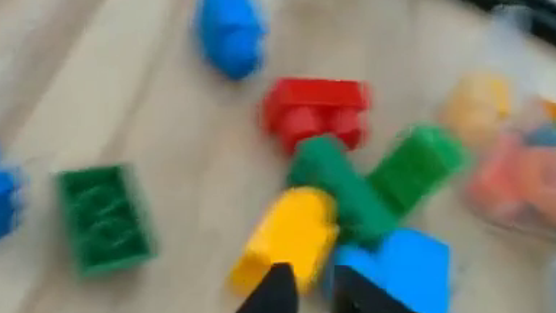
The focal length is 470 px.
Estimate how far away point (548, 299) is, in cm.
29.5
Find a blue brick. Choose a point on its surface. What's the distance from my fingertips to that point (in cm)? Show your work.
Where the fingertips would meet: pixel (319, 284), depth ≈ 10.9 cm
Blue brick: pixel (228, 22), depth ≈ 27.8 cm
Ahead = object depth - fingertip depth = 27.8 - 10.9 = 16.9 cm
Right of the fingertips ≈ -3.8 cm
Down from the fingertips ≈ -12.6 cm
Distance = sqrt(ahead^2 + right^2 + down^2) = sqrt(16.9^2 + (-3.8)^2 + (-12.6)^2) = 21.4 cm
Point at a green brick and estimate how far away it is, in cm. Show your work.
Position in the image: (112, 239)
Edges: (67, 227), (143, 208)
Size in the image = sqrt((143 - 67)^2 + (227 - 208)^2) = 78 px
Physical size ≈ 3.1 cm
Depth = focal length * physical size / size in the image = 470 * 3.1 / 78 = 18.7 cm
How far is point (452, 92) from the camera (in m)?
0.364
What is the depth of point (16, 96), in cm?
23.5
